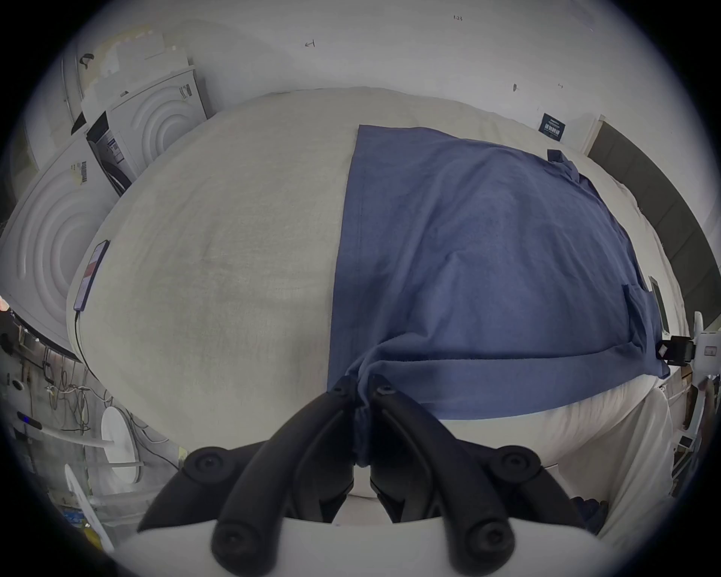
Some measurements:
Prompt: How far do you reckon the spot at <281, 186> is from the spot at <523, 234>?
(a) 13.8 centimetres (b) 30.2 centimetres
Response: b

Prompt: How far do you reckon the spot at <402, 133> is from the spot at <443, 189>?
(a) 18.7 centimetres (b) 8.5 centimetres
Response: a

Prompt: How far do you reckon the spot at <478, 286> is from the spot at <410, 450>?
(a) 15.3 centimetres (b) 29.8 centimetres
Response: a

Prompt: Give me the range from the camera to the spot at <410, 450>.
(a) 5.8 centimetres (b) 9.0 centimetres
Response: a

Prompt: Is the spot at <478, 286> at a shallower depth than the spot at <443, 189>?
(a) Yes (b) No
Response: a

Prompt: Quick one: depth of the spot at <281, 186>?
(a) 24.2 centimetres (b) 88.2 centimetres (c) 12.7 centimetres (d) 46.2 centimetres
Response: a

